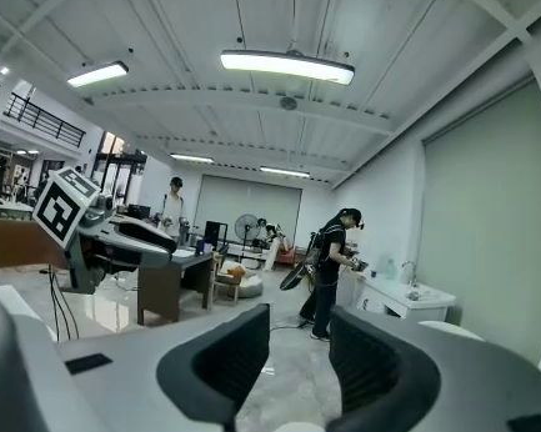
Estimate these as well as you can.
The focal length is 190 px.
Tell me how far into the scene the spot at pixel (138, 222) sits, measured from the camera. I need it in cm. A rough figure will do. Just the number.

30

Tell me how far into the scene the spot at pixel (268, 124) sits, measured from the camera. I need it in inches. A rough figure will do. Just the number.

119

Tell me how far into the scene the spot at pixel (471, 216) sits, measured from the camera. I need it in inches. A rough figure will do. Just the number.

42

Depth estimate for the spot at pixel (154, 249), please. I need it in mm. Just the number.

256

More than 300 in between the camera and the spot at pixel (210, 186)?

no

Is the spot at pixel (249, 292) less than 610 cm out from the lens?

yes

